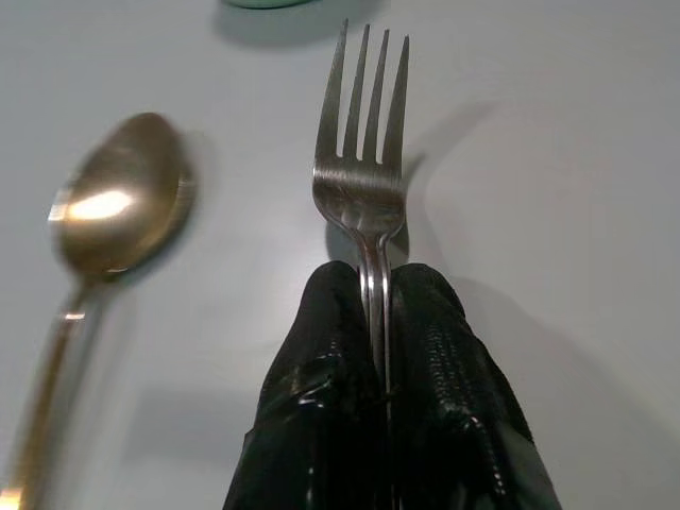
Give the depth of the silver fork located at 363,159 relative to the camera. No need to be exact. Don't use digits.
Twelve centimetres.

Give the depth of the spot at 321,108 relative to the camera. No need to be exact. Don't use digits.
Fourteen centimetres.

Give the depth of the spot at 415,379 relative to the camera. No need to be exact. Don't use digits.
Seven centimetres.

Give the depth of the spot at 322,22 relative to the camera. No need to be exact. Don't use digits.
Eighteen centimetres.

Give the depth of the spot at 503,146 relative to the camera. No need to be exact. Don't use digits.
Thirteen centimetres.

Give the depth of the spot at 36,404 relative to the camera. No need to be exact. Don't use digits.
Eleven centimetres.

